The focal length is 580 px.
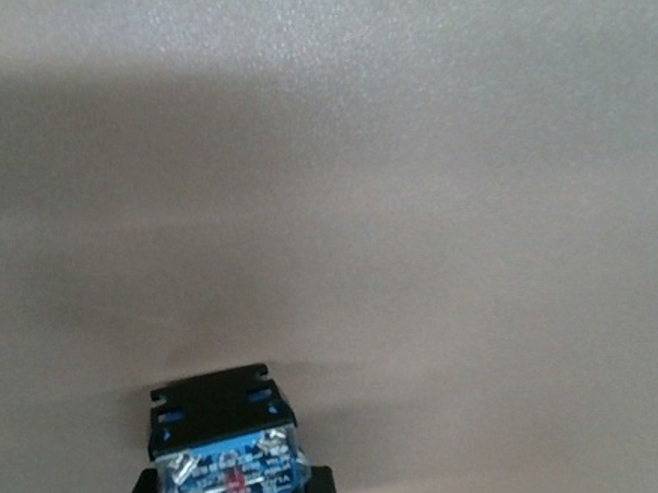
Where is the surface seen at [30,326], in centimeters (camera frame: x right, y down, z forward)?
(-7.3, 2.0, 13.4)

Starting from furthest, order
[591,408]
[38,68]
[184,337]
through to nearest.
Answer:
[591,408] → [184,337] → [38,68]

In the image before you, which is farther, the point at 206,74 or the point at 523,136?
the point at 523,136

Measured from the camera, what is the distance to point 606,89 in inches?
5.94

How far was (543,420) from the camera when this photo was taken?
0.176m

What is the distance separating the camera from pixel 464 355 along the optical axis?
164 mm

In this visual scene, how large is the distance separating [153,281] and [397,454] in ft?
0.285

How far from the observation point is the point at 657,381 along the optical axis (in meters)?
0.181

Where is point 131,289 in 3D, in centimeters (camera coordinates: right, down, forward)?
(-4.8, 1.0, 13.7)

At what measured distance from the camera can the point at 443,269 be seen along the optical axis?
0.508 feet

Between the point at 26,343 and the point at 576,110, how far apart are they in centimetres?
14.7

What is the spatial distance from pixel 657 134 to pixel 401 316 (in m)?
0.079

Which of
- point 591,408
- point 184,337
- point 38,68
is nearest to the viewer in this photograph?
point 38,68

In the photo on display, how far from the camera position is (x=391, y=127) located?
5.56 inches

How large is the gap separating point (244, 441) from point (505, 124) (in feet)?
0.322

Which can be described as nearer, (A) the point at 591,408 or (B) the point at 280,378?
(B) the point at 280,378

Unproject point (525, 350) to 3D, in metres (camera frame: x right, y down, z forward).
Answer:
(0.055, 0.030, 0.168)

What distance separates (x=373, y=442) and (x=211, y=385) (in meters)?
0.052

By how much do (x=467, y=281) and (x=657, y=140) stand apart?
0.059 meters

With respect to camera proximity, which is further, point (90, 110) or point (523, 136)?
point (523, 136)

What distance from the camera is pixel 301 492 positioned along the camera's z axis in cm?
13.7

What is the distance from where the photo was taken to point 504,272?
159 mm

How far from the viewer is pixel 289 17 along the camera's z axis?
12.9 cm
